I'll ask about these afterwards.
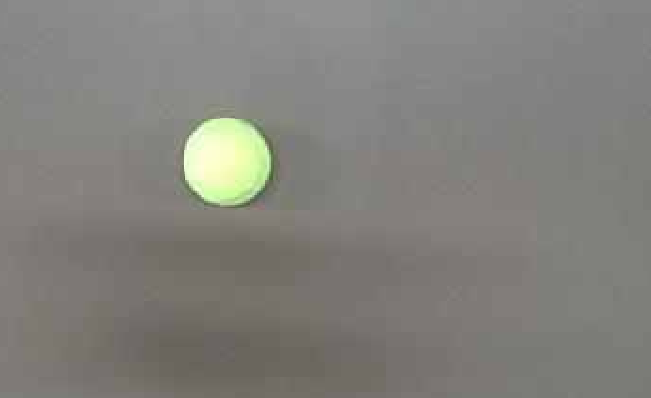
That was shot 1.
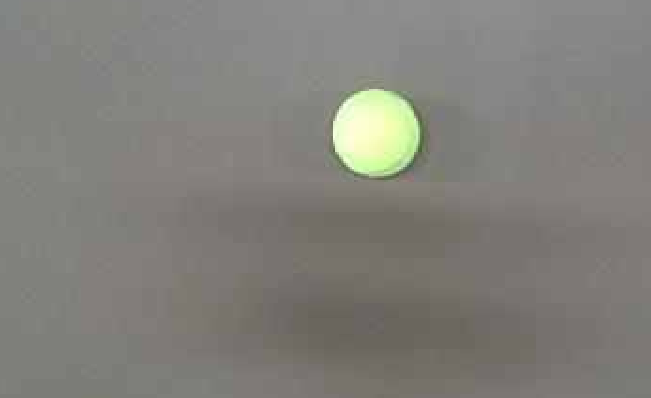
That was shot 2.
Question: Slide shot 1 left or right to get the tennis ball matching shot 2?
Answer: right

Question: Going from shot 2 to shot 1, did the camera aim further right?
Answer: yes

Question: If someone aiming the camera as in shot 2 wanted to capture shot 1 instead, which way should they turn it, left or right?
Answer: right

